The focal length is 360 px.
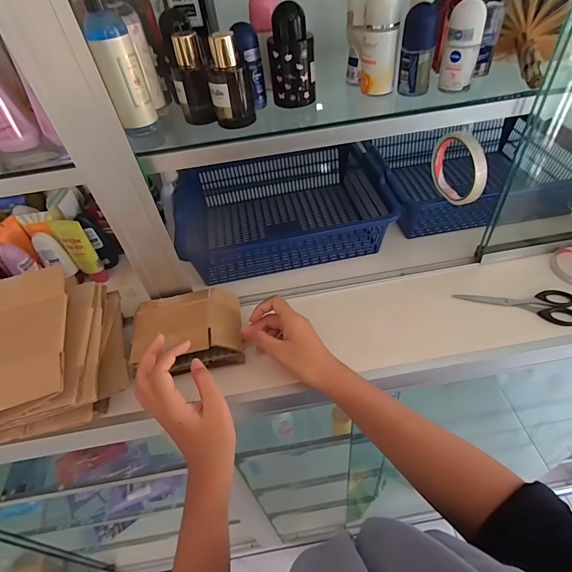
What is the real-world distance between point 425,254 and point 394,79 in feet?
0.886

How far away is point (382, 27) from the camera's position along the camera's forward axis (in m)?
0.388

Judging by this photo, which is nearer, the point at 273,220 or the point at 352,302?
the point at 352,302

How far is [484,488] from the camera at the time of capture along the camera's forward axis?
37.7cm

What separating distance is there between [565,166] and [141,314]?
2.416 ft

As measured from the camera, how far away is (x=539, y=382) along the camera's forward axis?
4.085ft

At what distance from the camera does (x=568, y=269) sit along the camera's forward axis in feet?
1.751

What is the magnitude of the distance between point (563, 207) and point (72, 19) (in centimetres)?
72.6

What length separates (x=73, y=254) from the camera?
59.0 cm

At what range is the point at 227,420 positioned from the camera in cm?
38.4

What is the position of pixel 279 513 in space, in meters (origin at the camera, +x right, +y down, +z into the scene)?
(-0.019, 0.677, 1.118)

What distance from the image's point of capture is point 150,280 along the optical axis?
0.484 metres

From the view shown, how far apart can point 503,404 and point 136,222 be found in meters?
1.282

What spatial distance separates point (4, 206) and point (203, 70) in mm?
435

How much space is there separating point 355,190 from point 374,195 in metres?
0.092

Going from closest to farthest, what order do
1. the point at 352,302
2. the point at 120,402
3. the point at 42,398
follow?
the point at 42,398 < the point at 120,402 < the point at 352,302

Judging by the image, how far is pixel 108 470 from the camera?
0.859 metres

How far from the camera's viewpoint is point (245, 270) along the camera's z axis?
0.614 metres

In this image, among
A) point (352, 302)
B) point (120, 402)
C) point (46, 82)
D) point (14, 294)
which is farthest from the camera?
point (352, 302)

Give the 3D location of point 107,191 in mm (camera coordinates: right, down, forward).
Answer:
(-191, -102, 388)

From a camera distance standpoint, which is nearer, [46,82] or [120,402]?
[46,82]

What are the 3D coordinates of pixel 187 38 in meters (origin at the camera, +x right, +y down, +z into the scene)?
(-0.105, -0.262, 0.376)

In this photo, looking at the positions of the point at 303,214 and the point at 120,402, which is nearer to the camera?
the point at 120,402
